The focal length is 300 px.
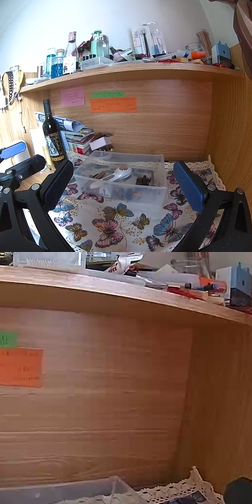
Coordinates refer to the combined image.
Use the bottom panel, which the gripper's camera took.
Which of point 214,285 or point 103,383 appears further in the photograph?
point 103,383

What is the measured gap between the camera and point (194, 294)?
1.143 feet

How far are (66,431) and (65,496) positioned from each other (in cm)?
13.0

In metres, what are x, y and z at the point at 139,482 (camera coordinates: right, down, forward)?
(0.035, 0.223, 0.617)

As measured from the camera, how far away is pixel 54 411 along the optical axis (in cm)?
49.9

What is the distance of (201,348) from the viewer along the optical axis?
0.599m

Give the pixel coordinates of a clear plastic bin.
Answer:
[121,491]

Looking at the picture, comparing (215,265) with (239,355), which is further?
(215,265)

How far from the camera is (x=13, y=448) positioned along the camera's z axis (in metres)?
0.468

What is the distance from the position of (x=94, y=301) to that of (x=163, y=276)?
0.104 m

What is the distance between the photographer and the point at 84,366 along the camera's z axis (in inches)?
20.26

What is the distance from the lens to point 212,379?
0.570 metres

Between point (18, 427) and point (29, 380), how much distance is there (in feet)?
0.273

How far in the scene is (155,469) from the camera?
2.074ft

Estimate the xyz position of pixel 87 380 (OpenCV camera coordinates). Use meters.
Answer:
(-0.068, 0.005, 0.523)

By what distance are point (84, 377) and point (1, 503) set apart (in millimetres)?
256

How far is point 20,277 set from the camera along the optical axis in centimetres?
23.8

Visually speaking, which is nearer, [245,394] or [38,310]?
[38,310]
